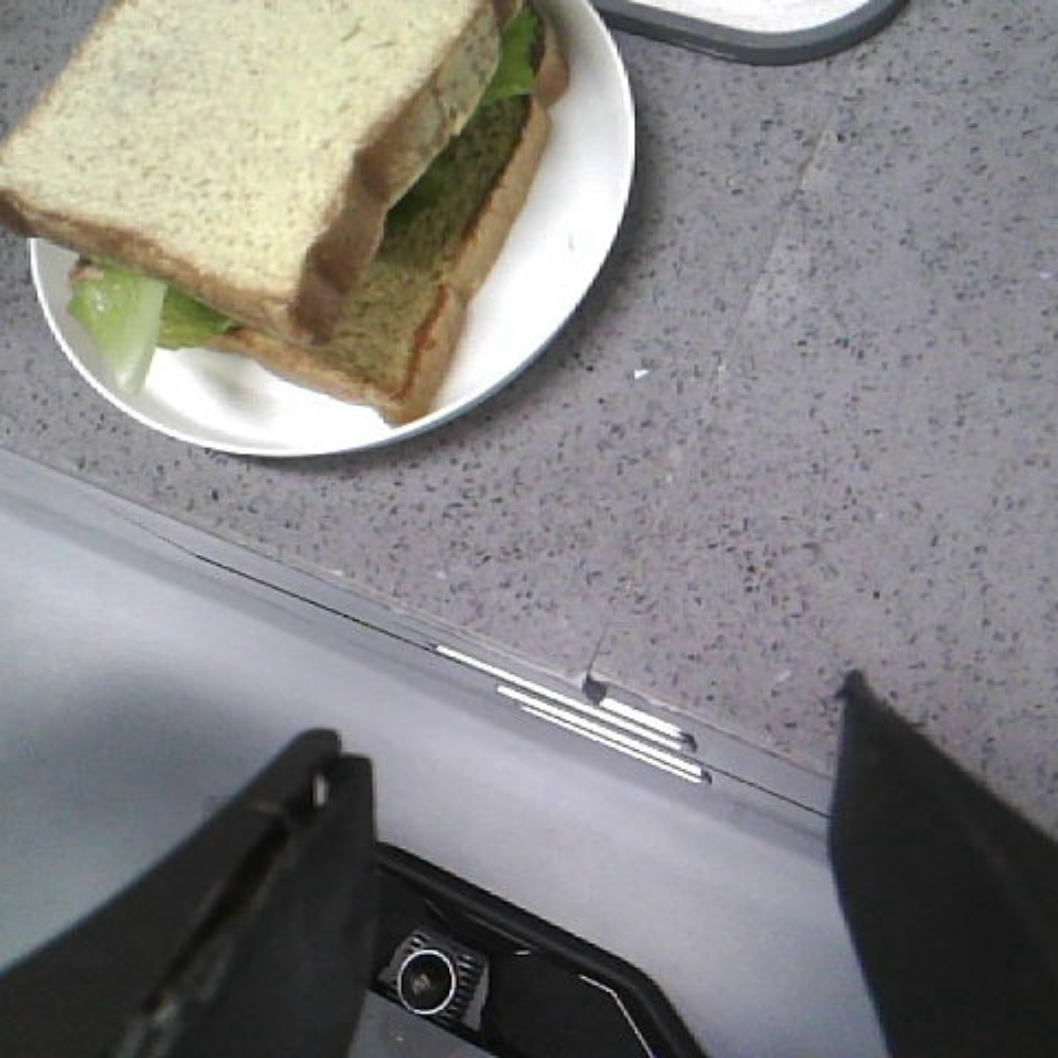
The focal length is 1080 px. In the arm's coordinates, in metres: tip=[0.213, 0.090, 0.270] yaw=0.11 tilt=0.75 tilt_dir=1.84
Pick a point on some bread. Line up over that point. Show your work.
Bread: at (225, 148)
Where the gripper would land: (757, 922)
Gap right in the image ≈ -0.101 m
Gap up in the image ≈ 0.170 m
Image right, in the arm's axes = (cos(yaw), sin(yaw)) = (cos(0.11), sin(0.11)) = (0.994, 0.110)
Image up, in the arm's axes = (-sin(yaw), cos(yaw)) = (-0.110, 0.994)
Move = gap right · image right + gap up · image up = -0.101 · (0.994, 0.110) + 0.170 · (-0.110, 0.994) = (-0.119, 0.158) m
New position = tip + move = (0.213, 0.090) + (-0.119, 0.158) = (0.094, 0.248) m
Length of the move = √((-0.119)² + 0.158²) = 0.198 m
Lined up before the move (within 0.02 m)? 0.198 ≥ 0.02, so no
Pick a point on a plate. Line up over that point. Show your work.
Plate: at (208, 397)
Where the gripper would land: (757, 922)
Gap right in the image ≈ -0.134 m
Gap up in the image ≈ 0.137 m
Image right, in the arm's axes = (cos(yaw), sin(yaw)) = (cos(0.11), sin(0.11)) = (0.994, 0.110)
Image up, in the arm's axes = (-sin(yaw), cos(yaw)) = (-0.110, 0.994)
Move = gap right · image right + gap up · image up = -0.134 · (0.994, 0.110) + 0.137 · (-0.110, 0.994) = (-0.148, 0.121) m
New position = tip + move = (0.213, 0.090) + (-0.148, 0.121) = (0.065, 0.211) m
Length of the move = √((-0.148)² + 0.121²) = 0.191 m
Lined up before the move (within 0.02 m)? 0.191 ≥ 0.02, so no
